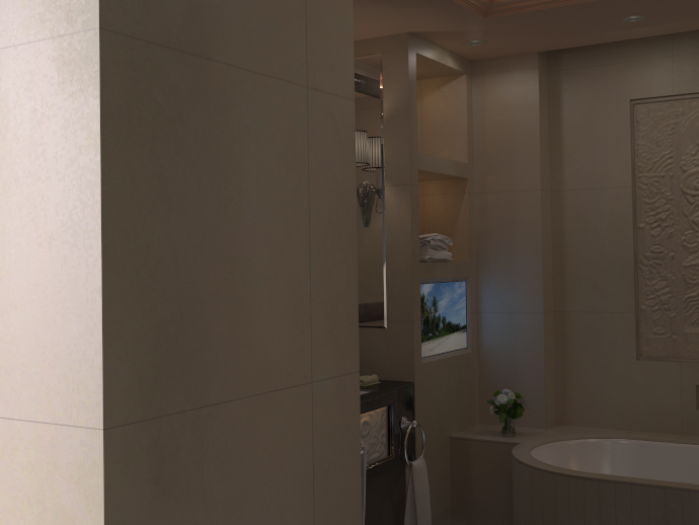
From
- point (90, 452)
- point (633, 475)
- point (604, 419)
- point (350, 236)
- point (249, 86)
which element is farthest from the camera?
point (604, 419)

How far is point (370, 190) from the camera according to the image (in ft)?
14.1

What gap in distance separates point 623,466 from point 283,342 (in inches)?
122

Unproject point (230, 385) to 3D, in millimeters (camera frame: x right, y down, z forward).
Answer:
(-223, 230, 1686)

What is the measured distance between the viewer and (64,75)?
145cm

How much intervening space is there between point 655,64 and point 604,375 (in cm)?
160

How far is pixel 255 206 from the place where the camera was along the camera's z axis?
176cm

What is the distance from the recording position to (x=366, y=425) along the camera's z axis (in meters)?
3.77

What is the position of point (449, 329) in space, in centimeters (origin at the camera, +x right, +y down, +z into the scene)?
(51, 34, 460)

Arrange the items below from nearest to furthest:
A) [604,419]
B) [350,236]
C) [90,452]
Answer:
[90,452], [350,236], [604,419]

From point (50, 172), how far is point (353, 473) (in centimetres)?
100

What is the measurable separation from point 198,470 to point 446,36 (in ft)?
10.4

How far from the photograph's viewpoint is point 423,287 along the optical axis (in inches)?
172

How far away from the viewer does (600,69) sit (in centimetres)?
466

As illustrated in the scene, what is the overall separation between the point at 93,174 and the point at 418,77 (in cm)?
366

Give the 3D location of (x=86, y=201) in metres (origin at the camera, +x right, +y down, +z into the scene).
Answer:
(-0.42, -0.10, 1.43)

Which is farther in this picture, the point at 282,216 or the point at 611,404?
the point at 611,404

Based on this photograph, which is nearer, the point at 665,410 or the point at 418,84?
the point at 665,410

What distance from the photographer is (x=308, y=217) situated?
1922 mm

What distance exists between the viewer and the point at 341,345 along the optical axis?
2032 mm

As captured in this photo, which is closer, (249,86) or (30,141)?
(30,141)

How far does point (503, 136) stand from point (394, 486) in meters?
1.90

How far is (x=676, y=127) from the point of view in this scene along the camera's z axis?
177 inches
